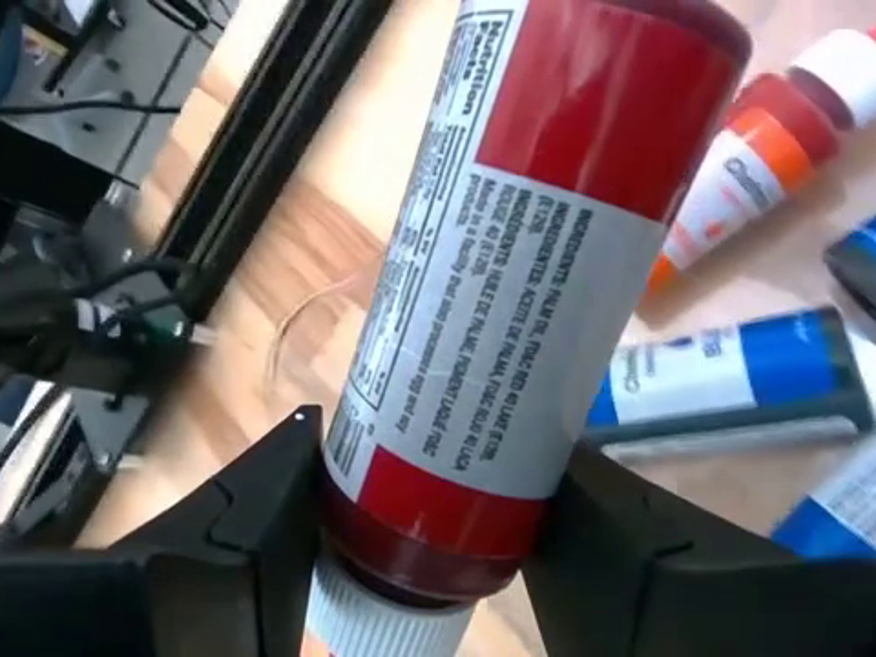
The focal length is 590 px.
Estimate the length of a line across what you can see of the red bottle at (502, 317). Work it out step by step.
Real span ≈ 3.2 cm
Edge pixels: (383, 264), (608, 364)
Span in pixels = √((608 − 383)² + (364 − 264)²) = 246 px
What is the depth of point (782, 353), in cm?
15.6
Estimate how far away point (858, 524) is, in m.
0.14
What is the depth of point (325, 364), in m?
0.32
